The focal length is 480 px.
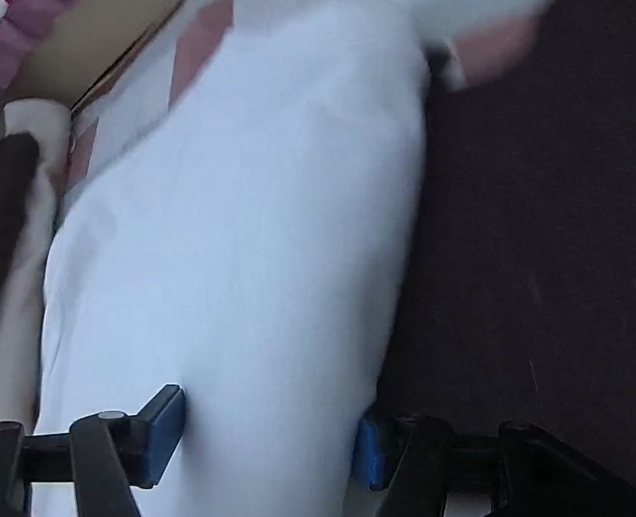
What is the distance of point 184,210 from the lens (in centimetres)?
17.9

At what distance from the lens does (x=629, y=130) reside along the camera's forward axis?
11.6 centimetres

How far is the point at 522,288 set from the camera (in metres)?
0.13

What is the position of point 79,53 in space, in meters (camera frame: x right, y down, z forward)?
(-0.223, -0.203, 0.392)

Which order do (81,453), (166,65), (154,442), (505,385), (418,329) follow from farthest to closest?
(166,65)
(418,329)
(505,385)
(154,442)
(81,453)

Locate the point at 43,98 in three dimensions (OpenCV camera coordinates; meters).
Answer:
(-0.289, -0.180, 0.437)

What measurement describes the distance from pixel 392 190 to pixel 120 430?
0.10 m

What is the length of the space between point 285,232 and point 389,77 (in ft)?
0.21

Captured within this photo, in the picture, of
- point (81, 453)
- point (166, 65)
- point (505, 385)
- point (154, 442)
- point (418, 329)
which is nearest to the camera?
point (81, 453)

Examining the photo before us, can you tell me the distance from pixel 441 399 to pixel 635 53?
126mm

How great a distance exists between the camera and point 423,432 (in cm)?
8.9

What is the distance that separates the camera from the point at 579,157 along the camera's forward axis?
12.6 cm

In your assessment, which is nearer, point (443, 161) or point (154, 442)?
point (154, 442)

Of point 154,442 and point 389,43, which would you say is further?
point 389,43

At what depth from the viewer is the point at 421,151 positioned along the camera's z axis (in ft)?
0.49

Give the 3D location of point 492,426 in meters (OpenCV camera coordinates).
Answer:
(0.052, 0.047, 0.127)

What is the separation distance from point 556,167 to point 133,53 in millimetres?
375

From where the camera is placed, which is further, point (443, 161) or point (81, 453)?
point (443, 161)

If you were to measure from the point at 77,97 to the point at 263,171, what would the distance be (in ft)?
1.33

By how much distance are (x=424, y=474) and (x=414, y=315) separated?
0.08 m

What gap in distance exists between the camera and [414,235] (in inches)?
6.29

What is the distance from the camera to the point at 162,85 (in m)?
0.32

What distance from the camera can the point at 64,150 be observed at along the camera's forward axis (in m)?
0.43
